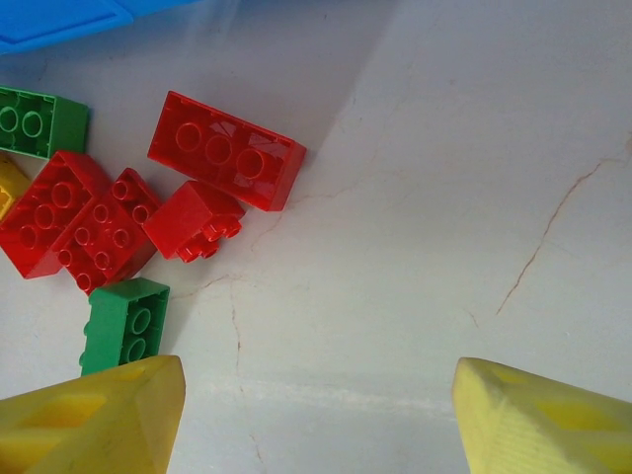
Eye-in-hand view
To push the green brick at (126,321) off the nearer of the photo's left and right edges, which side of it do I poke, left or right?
Right.

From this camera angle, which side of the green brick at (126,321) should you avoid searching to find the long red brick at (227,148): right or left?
Left.

